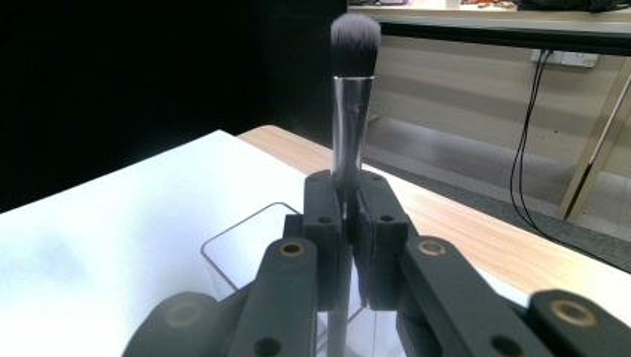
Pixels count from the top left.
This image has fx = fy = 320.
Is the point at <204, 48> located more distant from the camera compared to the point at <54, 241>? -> yes
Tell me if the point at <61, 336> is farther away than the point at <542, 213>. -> no
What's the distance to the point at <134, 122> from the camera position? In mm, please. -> roughly 1053 millimeters
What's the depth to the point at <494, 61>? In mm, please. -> roughly 1170 millimeters
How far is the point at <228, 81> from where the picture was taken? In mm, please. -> roughly 1266 millimeters
